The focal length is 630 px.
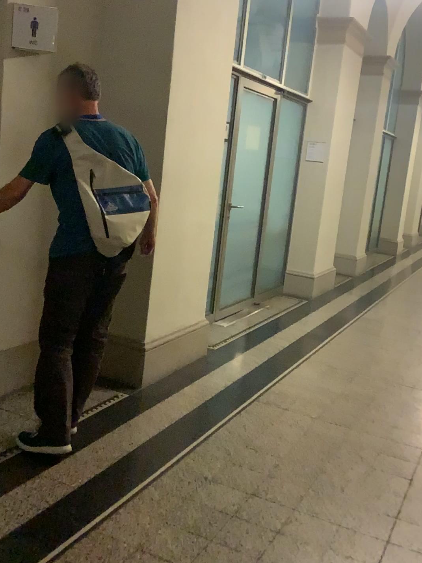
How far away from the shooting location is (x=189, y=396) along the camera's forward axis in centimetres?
386

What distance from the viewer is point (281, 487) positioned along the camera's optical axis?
9.53 feet

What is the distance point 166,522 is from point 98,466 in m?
0.50

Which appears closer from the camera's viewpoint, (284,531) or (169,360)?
(284,531)

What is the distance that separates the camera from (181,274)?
14.0 feet

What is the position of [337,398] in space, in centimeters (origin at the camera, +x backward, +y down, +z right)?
(-404, 75, 81)

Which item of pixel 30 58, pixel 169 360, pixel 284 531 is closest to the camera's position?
pixel 284 531

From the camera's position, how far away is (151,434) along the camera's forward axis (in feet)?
10.8

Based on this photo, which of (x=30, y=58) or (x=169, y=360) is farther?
(x=169, y=360)

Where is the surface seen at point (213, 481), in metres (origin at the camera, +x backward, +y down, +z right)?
(-2.90, 0.90, 0.01)

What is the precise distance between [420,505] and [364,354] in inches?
85.5

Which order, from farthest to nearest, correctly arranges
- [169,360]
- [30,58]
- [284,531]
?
[169,360]
[30,58]
[284,531]

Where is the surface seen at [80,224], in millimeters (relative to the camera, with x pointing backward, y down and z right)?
(-2939, -266, -606)

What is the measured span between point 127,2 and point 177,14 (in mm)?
305

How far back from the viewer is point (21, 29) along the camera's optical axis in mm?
3157

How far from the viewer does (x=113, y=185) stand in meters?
2.94

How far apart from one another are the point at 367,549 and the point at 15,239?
2325 mm

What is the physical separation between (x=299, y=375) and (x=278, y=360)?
30 cm

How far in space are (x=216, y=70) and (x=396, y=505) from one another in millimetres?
2829

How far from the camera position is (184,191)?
4.09 meters

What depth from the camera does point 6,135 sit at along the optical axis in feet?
10.7

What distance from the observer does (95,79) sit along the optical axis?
381cm
